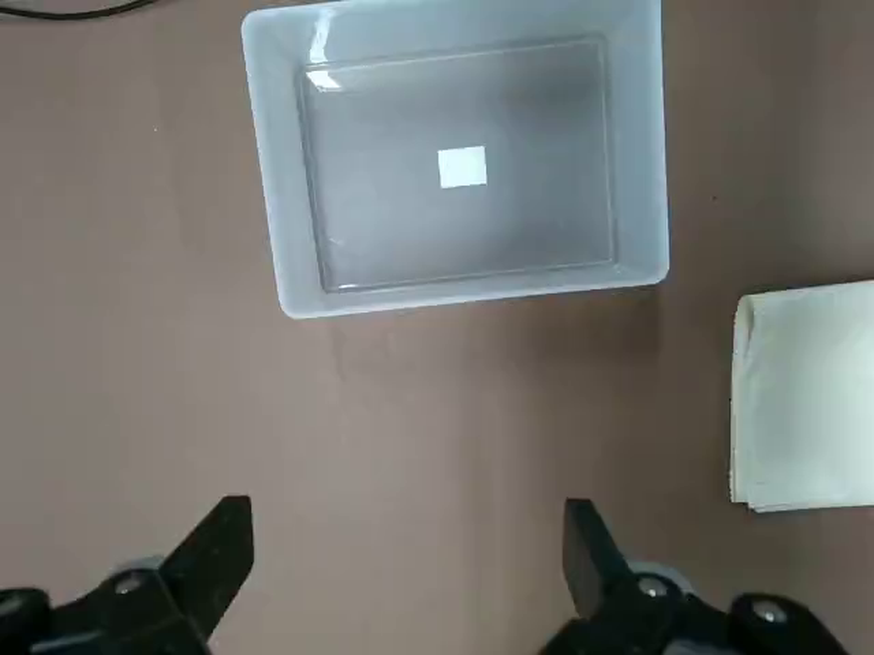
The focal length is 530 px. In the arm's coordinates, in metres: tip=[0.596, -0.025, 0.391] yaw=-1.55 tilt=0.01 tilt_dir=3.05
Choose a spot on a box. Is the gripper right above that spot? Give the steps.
Box: at (464, 294)
Where the gripper would land: (438, 331)
Offset right in the picture ≈ 0.025 m
Offset up in the picture ≈ 0.044 m
Picture right, in the arm's axes = (cos(yaw), sin(yaw)) = (cos(-1.55), sin(-1.55)) = (0.021, -1.000)
Picture up, in the arm's axes = (-sin(yaw), cos(yaw)) = (1.000, 0.021)
Move = offset right × picture right + offset up × picture up = 0.025 × (0.021, -1.000) + 0.044 × (1.000, 0.021) = (0.045, -0.024) m
New position = tip + move = (0.596, -0.025) + (0.045, -0.024) = (0.641, -0.049) m
Length of the move = √(0.045² + (-0.024)²) = 0.051 m
Lined up (within 0.02 m)? 0.051 ≥ 0.02, so no
